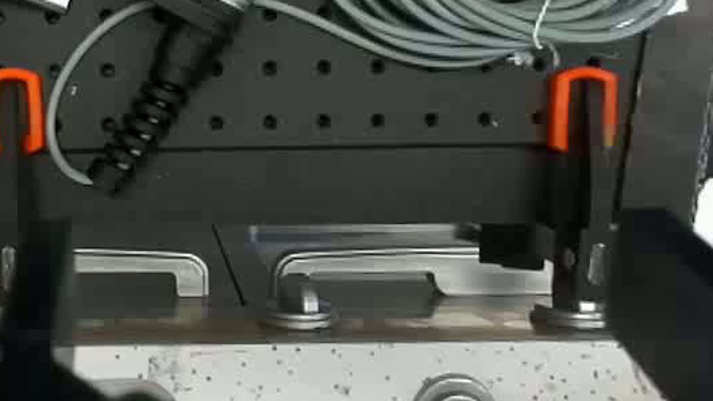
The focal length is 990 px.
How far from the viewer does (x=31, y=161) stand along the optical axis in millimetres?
444

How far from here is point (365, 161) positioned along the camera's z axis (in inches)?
18.99

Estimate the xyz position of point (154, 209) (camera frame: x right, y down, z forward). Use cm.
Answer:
(-9.7, 0.5, 47.0)

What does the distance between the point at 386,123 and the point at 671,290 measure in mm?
326

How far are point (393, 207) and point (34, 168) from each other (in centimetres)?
17.3

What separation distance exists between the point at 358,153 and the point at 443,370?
0.223m

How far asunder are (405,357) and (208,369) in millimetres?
125

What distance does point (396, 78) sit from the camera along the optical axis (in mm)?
469

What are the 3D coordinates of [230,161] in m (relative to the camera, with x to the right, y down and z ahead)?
(-0.060, -0.019, 0.471)

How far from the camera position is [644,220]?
16.3cm

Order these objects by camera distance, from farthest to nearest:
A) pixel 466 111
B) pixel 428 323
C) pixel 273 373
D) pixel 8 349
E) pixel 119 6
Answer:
pixel 428 323
pixel 273 373
pixel 466 111
pixel 119 6
pixel 8 349

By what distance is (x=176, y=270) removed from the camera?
750mm

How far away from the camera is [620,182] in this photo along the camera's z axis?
49.9 centimetres

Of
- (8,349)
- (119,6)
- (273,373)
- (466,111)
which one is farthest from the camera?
(273,373)

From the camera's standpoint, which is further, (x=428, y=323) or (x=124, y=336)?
(x=428, y=323)

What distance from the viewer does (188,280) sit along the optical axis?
0.749 metres

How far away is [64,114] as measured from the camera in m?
0.449

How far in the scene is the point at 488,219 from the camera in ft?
1.636

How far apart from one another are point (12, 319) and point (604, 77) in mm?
393

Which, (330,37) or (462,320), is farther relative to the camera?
(462,320)

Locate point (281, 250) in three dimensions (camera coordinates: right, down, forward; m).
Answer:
(-0.066, 0.044, 0.872)

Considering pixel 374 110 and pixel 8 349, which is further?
pixel 374 110

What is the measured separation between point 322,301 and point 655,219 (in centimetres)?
51.9
